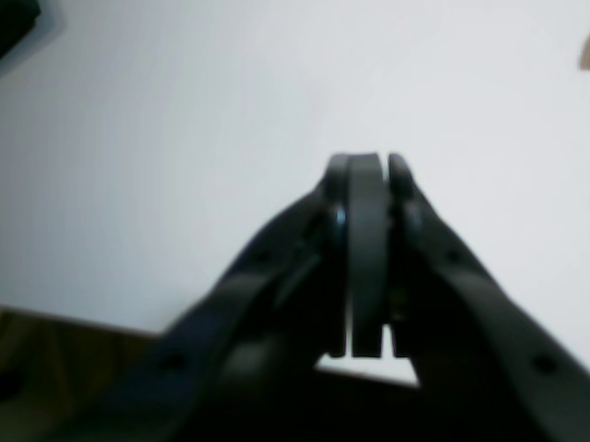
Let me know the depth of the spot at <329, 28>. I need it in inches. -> 11.7in.
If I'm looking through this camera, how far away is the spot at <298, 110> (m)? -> 0.284m.
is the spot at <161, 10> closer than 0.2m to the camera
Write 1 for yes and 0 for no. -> 0
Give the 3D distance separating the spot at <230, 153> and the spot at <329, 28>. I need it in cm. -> 10.0cm.
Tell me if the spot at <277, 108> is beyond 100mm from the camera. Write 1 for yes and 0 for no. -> 1
